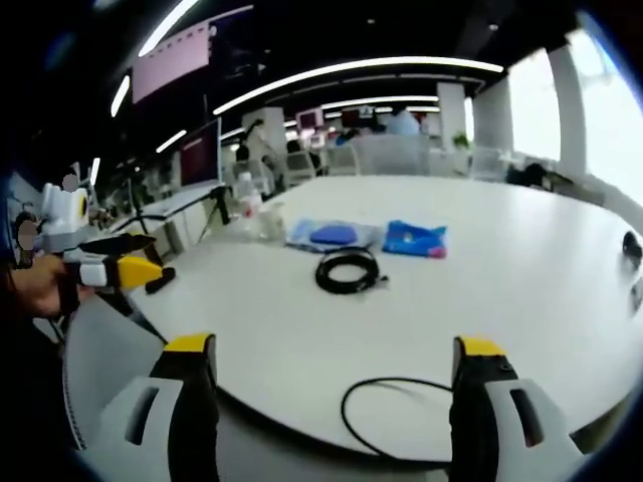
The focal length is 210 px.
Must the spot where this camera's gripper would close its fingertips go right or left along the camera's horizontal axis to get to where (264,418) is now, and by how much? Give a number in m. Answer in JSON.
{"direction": "left", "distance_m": 0.080}

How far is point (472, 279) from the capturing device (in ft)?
0.99

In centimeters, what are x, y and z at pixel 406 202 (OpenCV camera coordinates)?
(25.2, -14.3, 67.4)

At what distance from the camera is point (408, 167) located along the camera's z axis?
3.855ft

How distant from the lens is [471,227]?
0.46 m

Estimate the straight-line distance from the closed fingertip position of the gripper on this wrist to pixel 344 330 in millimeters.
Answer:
144

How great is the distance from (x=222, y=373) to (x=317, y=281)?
213 millimetres

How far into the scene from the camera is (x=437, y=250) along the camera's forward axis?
1.228 ft

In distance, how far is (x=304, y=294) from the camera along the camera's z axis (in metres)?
0.33

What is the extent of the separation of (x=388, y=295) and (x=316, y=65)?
180.11 inches

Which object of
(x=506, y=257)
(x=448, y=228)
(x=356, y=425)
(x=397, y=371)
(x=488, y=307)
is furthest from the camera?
(x=448, y=228)

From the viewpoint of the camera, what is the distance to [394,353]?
0.22 meters

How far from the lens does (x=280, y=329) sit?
27.1 cm

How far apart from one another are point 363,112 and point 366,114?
6.1 cm

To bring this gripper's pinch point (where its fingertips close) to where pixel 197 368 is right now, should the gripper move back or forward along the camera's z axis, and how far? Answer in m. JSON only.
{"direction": "back", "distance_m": 0.062}

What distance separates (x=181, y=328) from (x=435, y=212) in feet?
2.23

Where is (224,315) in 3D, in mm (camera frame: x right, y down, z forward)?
(-173, 115, 303)

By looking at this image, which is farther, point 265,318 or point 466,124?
point 466,124

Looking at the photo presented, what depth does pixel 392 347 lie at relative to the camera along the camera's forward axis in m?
0.23

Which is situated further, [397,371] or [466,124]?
[466,124]

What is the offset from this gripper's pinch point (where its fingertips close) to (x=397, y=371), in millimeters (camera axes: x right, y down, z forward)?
(61, 82, 68)

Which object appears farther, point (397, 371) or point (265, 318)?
point (265, 318)

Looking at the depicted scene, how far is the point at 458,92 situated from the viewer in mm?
3607

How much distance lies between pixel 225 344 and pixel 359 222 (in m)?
0.44

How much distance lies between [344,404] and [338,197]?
0.74 metres

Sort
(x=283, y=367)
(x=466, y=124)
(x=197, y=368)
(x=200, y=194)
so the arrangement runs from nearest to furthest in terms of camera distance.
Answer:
1. (x=197, y=368)
2. (x=283, y=367)
3. (x=200, y=194)
4. (x=466, y=124)

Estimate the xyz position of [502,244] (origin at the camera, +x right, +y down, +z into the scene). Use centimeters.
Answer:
(39.2, -0.1, 37.2)
